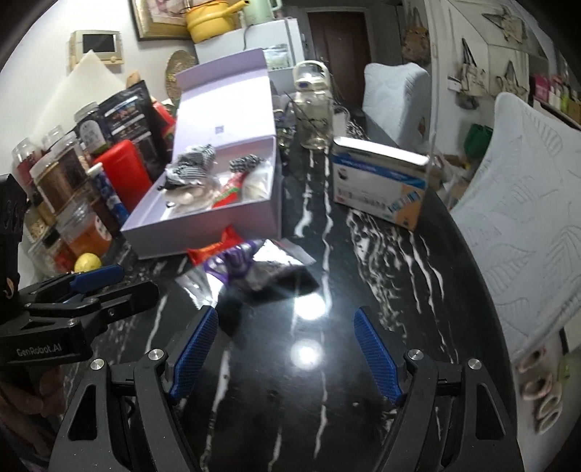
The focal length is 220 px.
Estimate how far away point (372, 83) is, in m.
0.629
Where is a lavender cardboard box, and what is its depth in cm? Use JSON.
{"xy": [224, 112], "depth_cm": 39.5}
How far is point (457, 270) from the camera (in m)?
0.191
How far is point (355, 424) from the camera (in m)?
0.120
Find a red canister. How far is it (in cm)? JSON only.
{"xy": [122, 163], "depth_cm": 32.1}
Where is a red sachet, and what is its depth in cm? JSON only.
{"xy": [231, 238], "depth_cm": 23.9}
